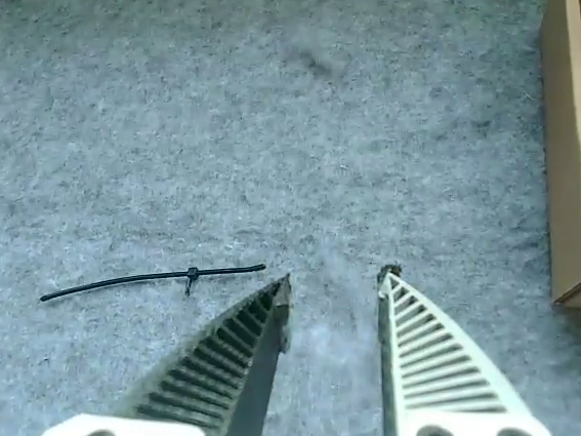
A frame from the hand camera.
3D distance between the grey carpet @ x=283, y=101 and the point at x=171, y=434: 200mm
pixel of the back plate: not in this picture
